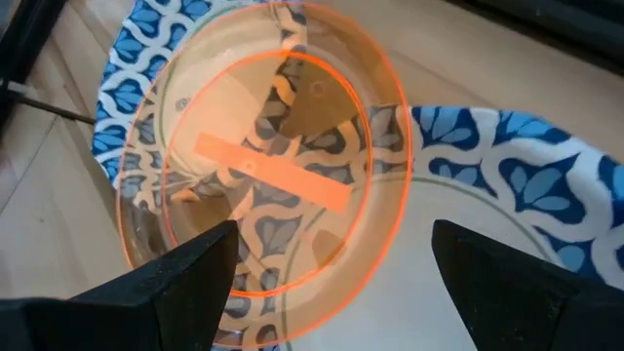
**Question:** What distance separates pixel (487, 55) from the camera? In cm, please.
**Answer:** That's 15.3 cm.

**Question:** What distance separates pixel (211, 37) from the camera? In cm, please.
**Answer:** That's 17.1 cm.

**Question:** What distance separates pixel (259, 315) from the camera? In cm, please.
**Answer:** That's 15.5 cm.

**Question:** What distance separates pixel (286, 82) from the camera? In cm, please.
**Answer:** That's 15.9 cm.

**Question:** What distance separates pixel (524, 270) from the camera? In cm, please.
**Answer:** That's 7.0 cm.

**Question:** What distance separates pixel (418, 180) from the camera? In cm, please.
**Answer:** That's 15.0 cm.

